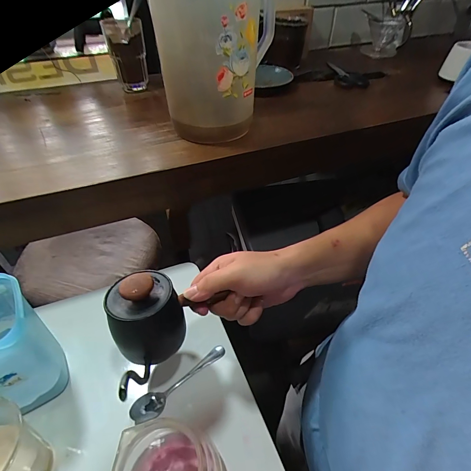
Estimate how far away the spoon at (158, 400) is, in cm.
39.0
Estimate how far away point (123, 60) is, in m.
0.587
